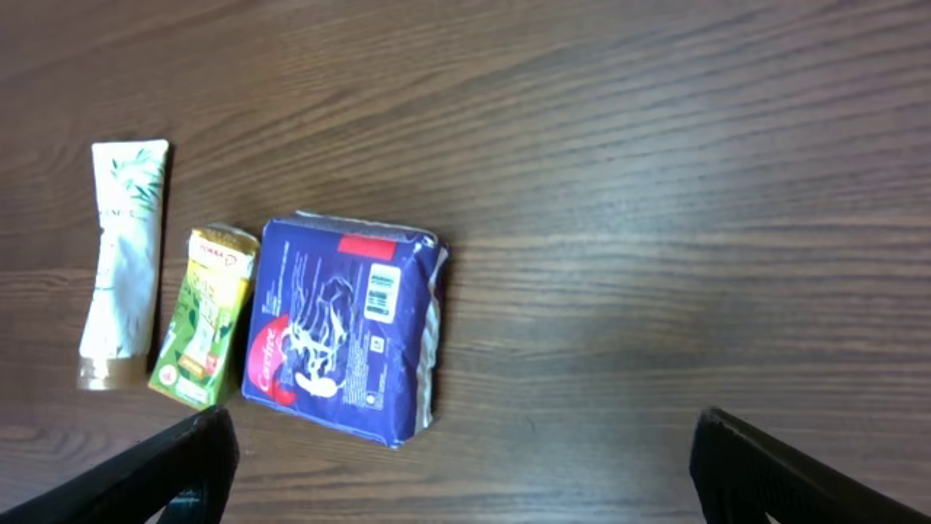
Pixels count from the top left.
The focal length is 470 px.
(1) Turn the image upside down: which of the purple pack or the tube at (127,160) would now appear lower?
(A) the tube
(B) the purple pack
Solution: A
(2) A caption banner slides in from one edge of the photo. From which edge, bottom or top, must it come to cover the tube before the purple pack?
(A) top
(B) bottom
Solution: A
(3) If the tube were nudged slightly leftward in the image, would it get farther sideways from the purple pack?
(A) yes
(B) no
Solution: A
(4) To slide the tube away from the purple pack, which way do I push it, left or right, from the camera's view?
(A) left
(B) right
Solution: A
